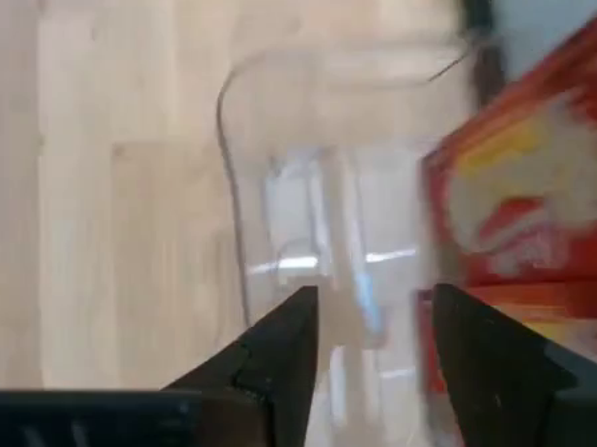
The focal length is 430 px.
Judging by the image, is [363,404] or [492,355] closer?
[492,355]

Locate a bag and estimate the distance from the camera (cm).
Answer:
(572,214), 17.0 cm

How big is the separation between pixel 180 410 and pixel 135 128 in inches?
11.50

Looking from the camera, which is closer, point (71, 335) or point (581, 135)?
point (581, 135)

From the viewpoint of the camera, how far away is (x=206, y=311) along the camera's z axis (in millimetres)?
279

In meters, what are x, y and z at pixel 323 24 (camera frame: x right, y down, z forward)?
(0.019, -0.143, 0.310)

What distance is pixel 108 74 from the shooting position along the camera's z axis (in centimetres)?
30.5

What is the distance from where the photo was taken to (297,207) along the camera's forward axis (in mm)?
289

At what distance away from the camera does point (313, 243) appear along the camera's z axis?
28.5 cm

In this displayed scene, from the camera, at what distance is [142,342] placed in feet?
0.91

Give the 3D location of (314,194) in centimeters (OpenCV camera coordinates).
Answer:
(1.1, -2.0, 29.0)

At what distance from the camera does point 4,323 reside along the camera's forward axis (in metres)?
0.28

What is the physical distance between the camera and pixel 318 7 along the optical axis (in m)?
0.31

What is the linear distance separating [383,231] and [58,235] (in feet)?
0.69

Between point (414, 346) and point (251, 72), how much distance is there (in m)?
0.22

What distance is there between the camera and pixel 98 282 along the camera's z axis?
28.2cm

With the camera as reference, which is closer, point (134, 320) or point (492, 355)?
point (492, 355)

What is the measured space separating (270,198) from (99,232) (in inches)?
4.40
